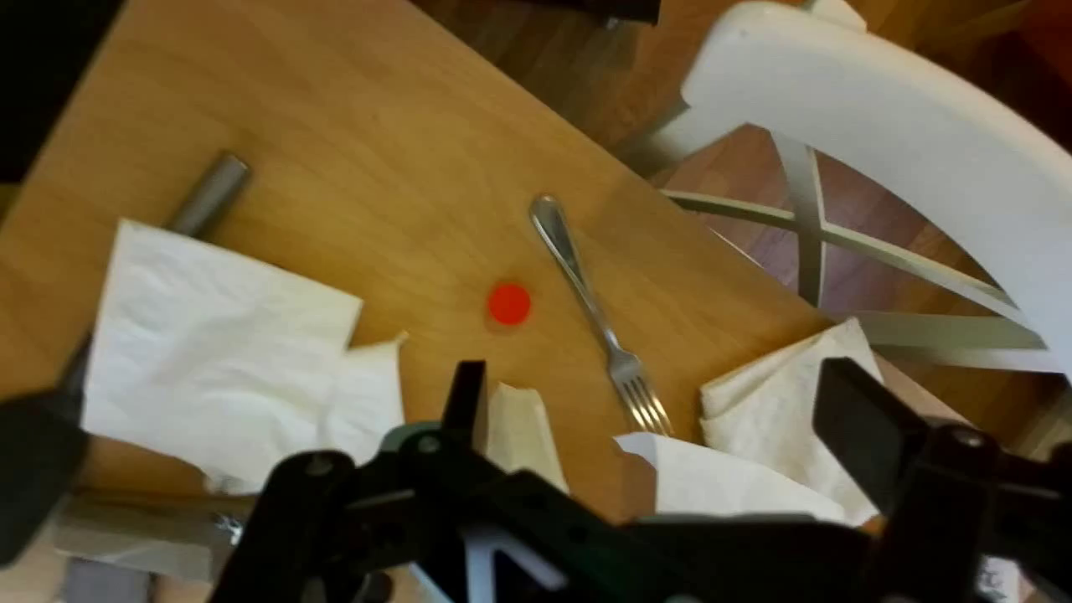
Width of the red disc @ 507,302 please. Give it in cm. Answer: It measures about 3.2 cm.
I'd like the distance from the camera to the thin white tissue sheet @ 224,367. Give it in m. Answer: Close to 0.435 m.
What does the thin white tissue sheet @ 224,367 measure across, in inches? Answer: That'd be about 8.1 in.
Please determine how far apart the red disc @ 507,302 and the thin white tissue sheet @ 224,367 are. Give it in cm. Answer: Approximately 20.6 cm.
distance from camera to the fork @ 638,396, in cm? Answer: 49.8 cm, roughly.
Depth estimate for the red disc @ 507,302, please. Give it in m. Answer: I'd estimate 0.469 m.
